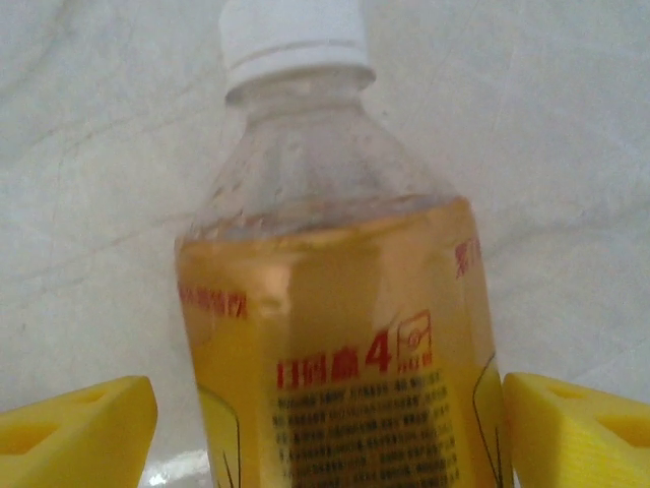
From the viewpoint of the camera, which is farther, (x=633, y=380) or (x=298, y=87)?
(x=633, y=380)

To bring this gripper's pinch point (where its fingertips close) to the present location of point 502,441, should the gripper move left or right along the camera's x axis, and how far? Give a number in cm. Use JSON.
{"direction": "right", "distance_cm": 3.6}

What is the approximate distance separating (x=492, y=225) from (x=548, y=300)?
0.033 m

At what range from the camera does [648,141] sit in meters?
0.126

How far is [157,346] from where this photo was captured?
0.128 meters

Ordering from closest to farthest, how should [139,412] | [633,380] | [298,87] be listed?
[139,412] < [298,87] < [633,380]

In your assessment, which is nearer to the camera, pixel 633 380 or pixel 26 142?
pixel 26 142

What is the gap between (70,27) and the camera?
112mm

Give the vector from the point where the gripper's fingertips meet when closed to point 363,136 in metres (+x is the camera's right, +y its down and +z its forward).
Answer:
(0.011, -0.066, 0.023)

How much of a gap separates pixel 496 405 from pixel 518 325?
0.204ft

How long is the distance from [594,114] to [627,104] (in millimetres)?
11

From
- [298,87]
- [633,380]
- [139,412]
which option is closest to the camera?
[139,412]

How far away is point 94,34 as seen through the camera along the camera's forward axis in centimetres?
11.2

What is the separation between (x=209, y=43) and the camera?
0.375ft

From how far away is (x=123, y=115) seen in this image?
0.116m

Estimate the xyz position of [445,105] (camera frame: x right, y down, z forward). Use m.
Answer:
(0.038, -0.042, 0.121)

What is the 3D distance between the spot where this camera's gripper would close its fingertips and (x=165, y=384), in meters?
0.065

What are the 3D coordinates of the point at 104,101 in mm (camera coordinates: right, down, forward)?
(-63, -42, 115)

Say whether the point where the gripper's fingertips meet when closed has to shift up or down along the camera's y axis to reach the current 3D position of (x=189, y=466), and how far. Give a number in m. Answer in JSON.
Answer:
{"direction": "down", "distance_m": 0.040}

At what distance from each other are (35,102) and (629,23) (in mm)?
177

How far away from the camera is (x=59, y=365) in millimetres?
127

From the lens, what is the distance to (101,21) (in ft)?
0.367

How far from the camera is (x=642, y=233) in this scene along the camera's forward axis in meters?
0.130

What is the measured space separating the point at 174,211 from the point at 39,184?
0.133 ft

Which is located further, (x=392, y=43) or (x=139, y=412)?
(x=392, y=43)

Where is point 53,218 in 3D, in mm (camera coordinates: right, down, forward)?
(-81, -8, 120)

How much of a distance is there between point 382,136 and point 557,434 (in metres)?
0.085
